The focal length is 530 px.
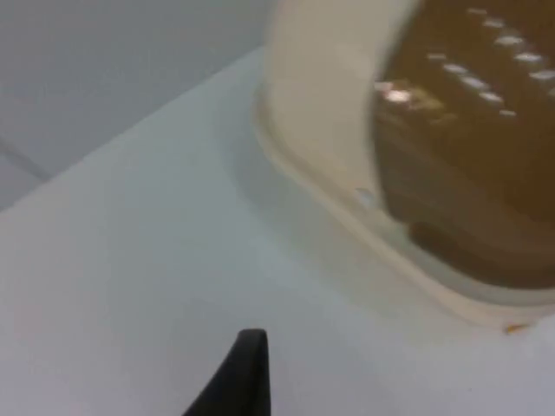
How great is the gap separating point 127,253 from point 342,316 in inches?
8.71

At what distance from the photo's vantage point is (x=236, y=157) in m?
0.52

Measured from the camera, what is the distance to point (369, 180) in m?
0.29

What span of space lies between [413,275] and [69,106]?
389mm

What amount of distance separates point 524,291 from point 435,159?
0.08 m

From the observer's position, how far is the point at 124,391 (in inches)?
17.83

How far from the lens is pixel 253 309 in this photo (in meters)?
0.45

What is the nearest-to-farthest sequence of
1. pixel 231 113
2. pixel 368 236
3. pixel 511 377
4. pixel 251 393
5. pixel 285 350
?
1. pixel 251 393
2. pixel 368 236
3. pixel 511 377
4. pixel 285 350
5. pixel 231 113

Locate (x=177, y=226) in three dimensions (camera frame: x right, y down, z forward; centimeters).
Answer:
(-9.9, 0.9, 50.7)

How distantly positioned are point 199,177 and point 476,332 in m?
0.29

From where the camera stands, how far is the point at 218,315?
45.5cm

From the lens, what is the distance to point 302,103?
309 millimetres

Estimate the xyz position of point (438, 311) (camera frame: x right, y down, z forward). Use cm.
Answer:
(11.8, 7.1, 40.0)

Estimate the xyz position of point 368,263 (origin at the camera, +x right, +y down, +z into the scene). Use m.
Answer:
(0.071, 0.037, 0.433)

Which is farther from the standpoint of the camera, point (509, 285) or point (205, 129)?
point (205, 129)

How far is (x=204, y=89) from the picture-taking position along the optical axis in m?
0.57

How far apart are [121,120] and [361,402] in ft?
1.23

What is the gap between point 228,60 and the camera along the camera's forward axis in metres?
0.56

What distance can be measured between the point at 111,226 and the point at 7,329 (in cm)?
13.9

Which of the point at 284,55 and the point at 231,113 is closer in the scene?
the point at 284,55

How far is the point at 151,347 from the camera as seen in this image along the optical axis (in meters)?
0.46

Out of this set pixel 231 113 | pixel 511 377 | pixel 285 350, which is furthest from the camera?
pixel 231 113

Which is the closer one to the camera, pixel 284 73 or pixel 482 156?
pixel 482 156
